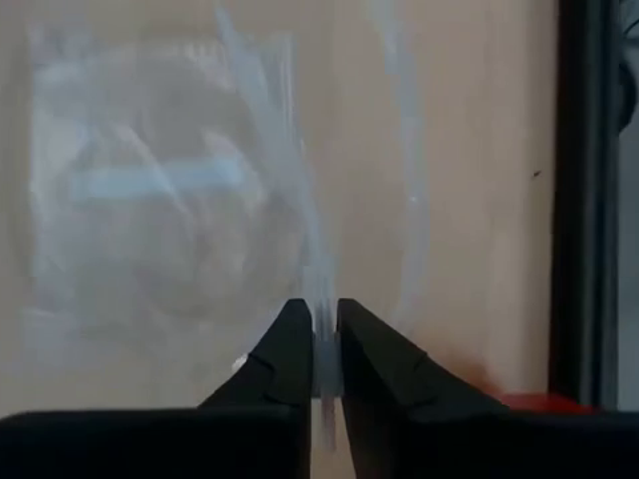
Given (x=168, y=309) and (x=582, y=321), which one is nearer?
(x=168, y=309)

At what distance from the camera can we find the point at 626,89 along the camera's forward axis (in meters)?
0.232

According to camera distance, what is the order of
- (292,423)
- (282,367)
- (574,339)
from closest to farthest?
(292,423), (282,367), (574,339)

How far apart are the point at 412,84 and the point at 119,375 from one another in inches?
7.38

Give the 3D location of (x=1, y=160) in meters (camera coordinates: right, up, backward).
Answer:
(-0.123, 0.031, -0.156)

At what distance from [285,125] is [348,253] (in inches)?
2.56

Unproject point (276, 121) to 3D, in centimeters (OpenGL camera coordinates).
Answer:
(-2.0, 5.2, -19.1)

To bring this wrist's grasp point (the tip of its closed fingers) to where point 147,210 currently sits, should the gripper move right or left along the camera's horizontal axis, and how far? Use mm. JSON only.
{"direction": "left", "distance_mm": 73}

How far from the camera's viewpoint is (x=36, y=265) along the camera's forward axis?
0.161 meters

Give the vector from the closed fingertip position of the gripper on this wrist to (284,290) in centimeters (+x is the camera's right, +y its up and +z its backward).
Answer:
(-1.7, -0.4, -8.5)

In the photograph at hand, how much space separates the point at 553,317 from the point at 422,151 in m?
0.117

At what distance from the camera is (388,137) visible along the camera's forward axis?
0.685 ft

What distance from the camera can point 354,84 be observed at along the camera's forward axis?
203 mm

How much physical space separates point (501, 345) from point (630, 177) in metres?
0.107

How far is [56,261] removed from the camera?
16.4 centimetres

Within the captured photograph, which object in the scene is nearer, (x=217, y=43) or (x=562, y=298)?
(x=217, y=43)

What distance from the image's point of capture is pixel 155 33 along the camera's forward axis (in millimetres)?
173

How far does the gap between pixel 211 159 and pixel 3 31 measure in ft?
0.302

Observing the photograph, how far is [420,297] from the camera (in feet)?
0.712

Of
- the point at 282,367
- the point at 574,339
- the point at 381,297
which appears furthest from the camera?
the point at 574,339

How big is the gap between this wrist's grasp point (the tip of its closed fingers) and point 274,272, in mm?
86

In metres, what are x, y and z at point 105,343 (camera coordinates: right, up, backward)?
(-0.088, -0.043, -0.171)

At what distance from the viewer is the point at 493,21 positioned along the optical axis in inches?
8.89

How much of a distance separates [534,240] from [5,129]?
25.2 centimetres

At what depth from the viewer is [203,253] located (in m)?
0.182

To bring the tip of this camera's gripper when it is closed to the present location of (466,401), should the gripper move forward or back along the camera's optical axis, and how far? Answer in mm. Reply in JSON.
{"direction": "back", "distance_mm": 49}

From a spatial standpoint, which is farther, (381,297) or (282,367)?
(381,297)
